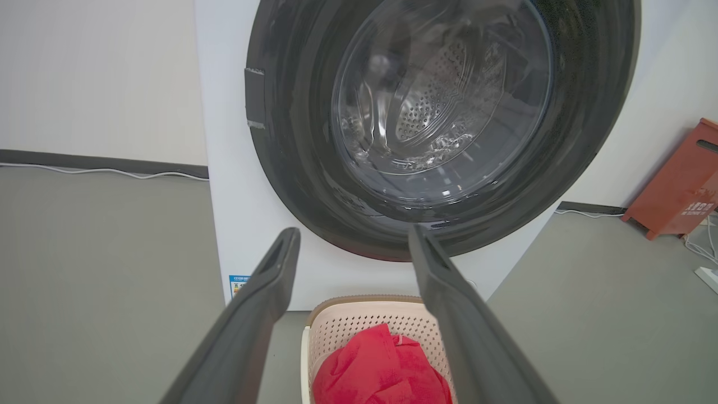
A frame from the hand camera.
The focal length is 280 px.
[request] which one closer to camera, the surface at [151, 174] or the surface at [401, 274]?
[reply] The surface at [401, 274] is the nearer one.
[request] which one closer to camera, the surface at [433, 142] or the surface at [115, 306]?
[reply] The surface at [433, 142] is the nearer one.
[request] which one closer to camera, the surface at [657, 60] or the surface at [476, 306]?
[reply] The surface at [476, 306] is the nearer one.
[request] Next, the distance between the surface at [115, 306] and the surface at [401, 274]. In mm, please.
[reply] Somewhere around 555 millimetres.
